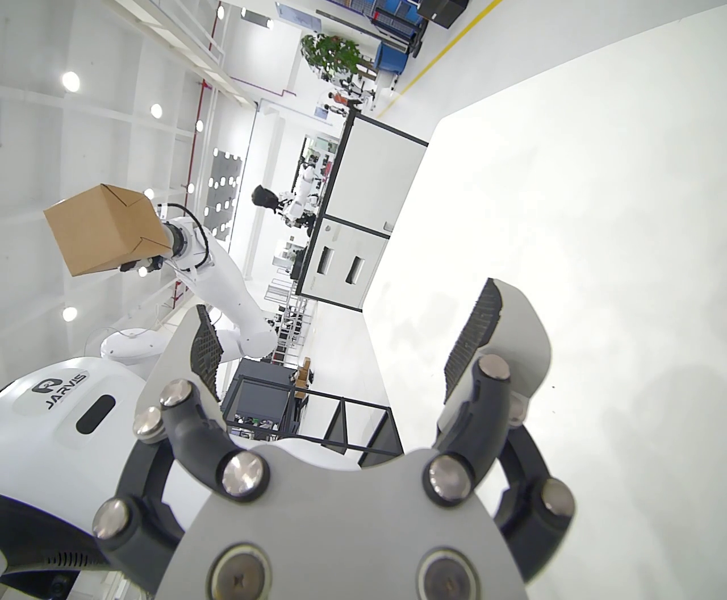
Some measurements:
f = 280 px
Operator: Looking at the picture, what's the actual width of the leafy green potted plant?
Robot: 0.60 m
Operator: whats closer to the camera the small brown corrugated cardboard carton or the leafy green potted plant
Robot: the small brown corrugated cardboard carton
